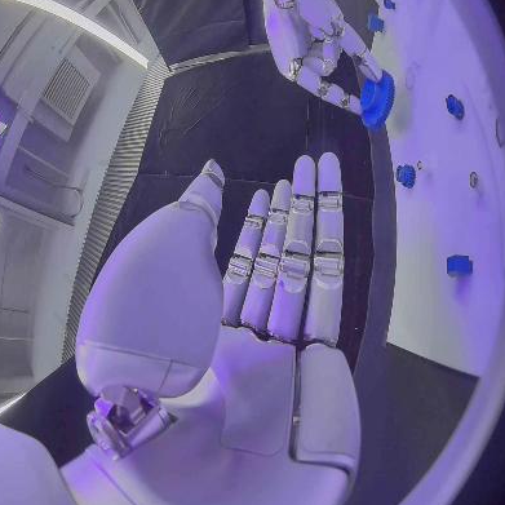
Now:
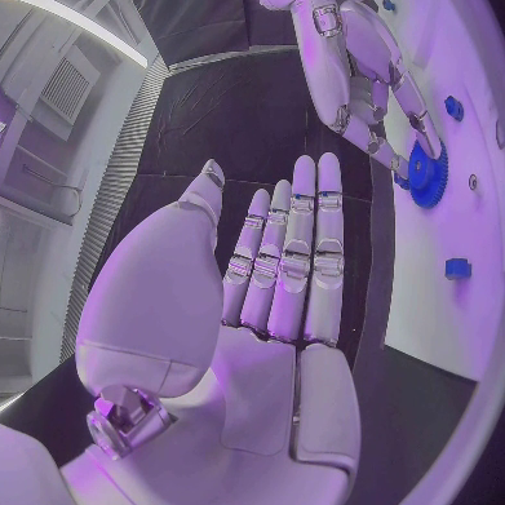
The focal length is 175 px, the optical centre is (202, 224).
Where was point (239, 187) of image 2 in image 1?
[239, 187]
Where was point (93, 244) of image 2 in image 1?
[95, 244]
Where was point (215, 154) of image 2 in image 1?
[215, 154]
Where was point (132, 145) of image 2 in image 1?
[133, 145]
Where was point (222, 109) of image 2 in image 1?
[223, 108]
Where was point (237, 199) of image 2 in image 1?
[236, 199]
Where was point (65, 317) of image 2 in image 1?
[66, 317]
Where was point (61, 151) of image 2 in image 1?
[62, 152]
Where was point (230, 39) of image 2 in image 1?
[230, 39]
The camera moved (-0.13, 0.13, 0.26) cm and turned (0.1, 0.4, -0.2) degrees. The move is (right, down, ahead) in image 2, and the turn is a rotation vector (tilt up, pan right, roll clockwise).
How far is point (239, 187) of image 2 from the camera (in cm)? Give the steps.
In image 1: (239, 187)
Lens distortion: too large to triangulate
Depth by eye ≈ 70.7 cm
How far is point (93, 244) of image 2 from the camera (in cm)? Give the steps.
In image 1: (95, 244)
Lens distortion: too large to triangulate
Depth by eye ≈ 114.0 cm
